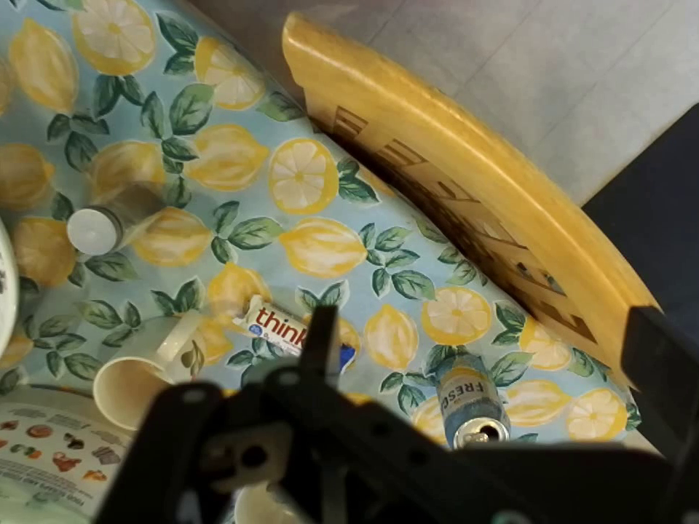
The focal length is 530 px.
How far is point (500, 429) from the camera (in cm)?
51.5
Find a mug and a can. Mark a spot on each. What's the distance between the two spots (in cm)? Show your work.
Mug: pixel (144, 368), depth ≈ 55.3 cm
Can: pixel (467, 394), depth ≈ 54.2 cm
Offset across the image ≈ 33.4 cm
Depth offset = 55.3 - 54.2 = 1.1 cm
Straight-line distance = √(offset across the image² + depth offset²) = √(33.4² + 1.1²) = 33.4 cm
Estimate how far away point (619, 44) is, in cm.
128.3
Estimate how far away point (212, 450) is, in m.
0.10
